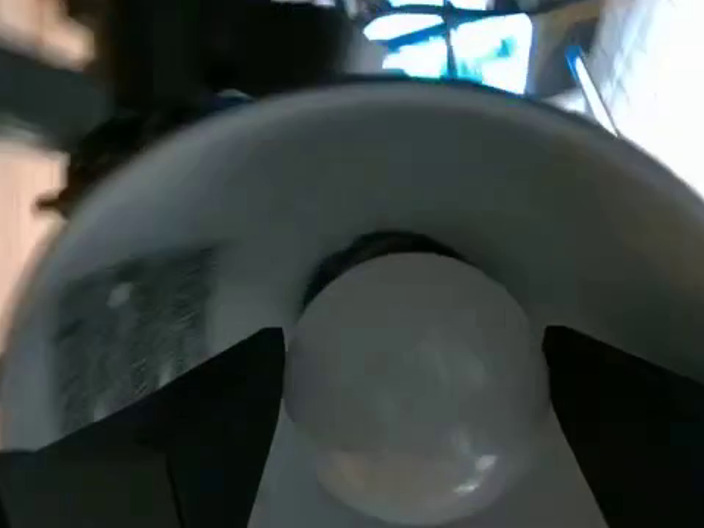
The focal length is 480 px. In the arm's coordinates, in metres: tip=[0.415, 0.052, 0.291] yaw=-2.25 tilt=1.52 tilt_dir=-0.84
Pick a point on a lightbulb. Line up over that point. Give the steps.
Lightbulb: pixel (441, 434)
Spot straight below the gripper: (419, 346)
Gap right in the picture ~ 0.013 m
Gap up in the picture ~ -0.016 m
Picture right, in the arm's axes = (cos(yaw), sin(yaw)) = (cos(-2.25), sin(-2.25)) = (-0.628, -0.778)
Picture up, in the arm's axes = (-sin(yaw), cos(yaw)) = (0.778, -0.628)
Move = gap right * picture right + gap up * picture up = 0.013 * (-0.628, -0.778) + (-0.016) * (0.778, -0.628) = (-0.021, 0.000) m
New position = tip + move = (0.415, 0.052) + (-0.021, 0.000) = (0.394, 0.052) m
Length of the move = sqrt((-0.021)**2 + 0.000**2) = 0.021 m
Lined up before the move (within 0.02 m)? 0.021 >= 0.02, so no
